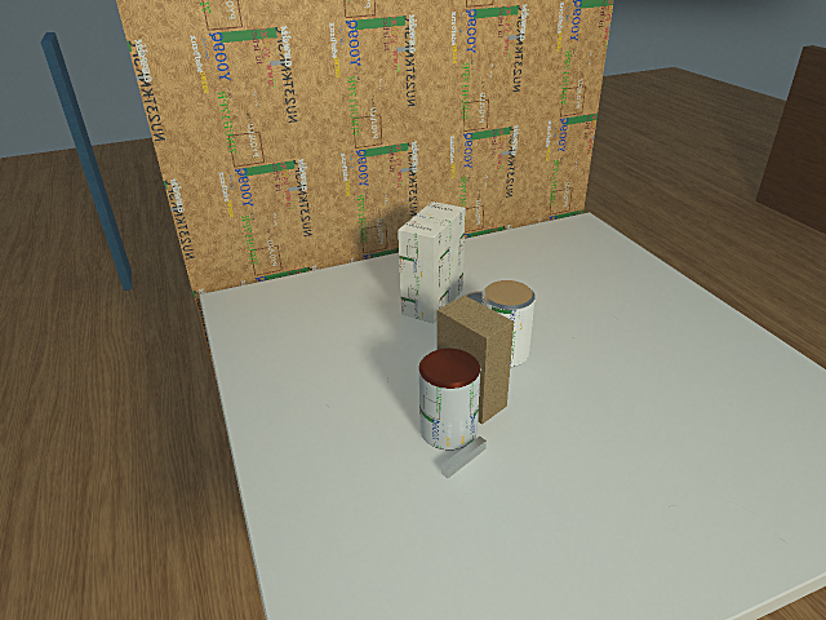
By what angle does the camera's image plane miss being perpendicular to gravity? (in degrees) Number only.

56

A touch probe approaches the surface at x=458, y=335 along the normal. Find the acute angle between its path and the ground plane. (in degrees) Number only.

0

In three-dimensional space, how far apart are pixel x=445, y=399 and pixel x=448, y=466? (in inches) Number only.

3.2

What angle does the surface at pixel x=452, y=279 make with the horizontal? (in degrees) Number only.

90

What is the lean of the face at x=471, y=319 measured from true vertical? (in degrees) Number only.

89

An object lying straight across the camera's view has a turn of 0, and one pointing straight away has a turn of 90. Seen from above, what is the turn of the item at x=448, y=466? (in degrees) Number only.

43

